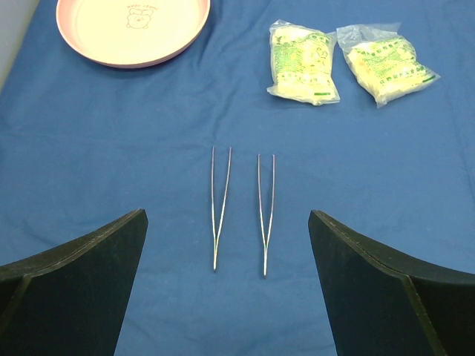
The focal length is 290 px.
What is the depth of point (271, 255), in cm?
29.8
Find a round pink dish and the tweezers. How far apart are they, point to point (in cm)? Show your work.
Round pink dish: at (121, 33), depth ≈ 39.9 cm
Tweezers: at (213, 220), depth ≈ 30.7 cm
Gap across the image ≈ 28.1 cm
Depth gap = 39.9 - 30.7 = 9.2 cm
Total distance = sqrt(gap across the image^2 + depth gap^2) = sqrt(28.1^2 + 9.2^2) = 29.6 cm
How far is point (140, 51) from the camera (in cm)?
38.6
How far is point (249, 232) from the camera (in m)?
0.30
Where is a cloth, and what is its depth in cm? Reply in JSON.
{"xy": [102, 142], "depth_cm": 34.0}
